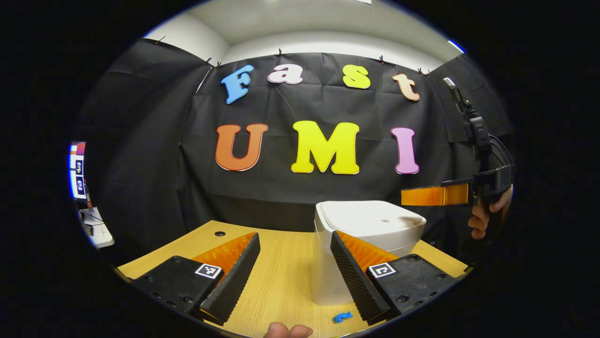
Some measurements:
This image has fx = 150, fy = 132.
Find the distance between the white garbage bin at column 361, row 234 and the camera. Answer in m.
0.165 m
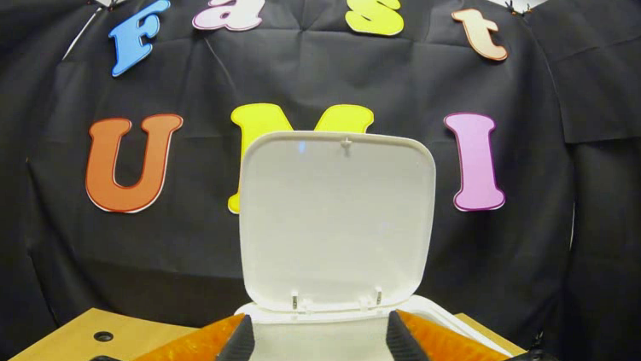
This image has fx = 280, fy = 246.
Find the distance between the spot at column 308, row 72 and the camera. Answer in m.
0.637 m
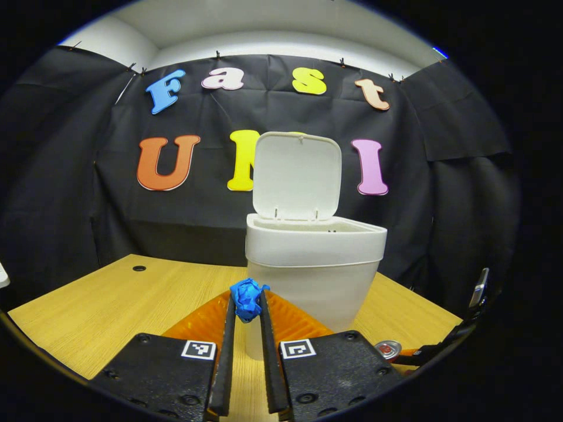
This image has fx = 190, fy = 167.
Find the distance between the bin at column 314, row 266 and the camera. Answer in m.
0.211 m
